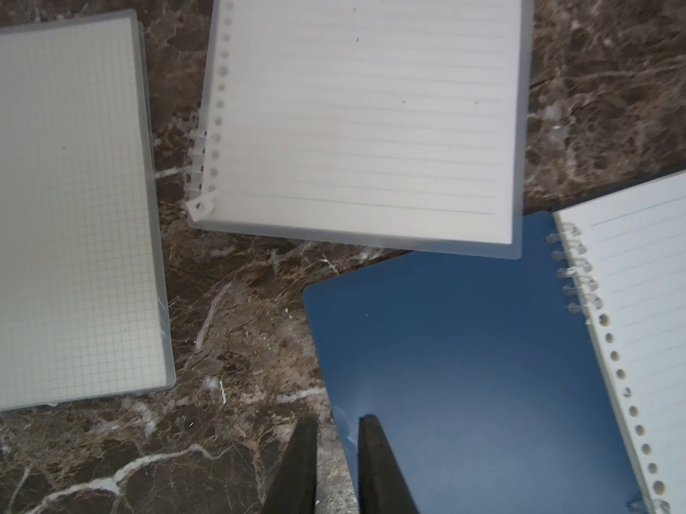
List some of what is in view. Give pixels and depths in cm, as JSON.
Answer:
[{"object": "blue notebook", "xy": [449, 365], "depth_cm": 18.0}]

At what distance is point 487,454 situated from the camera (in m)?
0.178

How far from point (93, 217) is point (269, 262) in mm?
105

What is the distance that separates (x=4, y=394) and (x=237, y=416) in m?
0.134

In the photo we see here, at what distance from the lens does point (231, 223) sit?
176 mm

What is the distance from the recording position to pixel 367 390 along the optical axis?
0.590 feet

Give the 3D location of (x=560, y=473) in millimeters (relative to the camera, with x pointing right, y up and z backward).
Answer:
(121, -113, -177)

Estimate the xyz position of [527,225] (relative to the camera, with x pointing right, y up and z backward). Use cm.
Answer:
(10.5, 1.7, -18.2)

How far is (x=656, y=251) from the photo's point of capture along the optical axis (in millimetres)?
179

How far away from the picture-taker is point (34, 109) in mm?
182

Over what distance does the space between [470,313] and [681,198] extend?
0.434 ft

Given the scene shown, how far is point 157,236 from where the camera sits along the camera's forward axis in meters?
0.183

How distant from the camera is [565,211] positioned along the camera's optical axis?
17.8 centimetres

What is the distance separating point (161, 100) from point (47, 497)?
23.0 centimetres

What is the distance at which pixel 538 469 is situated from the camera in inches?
6.96
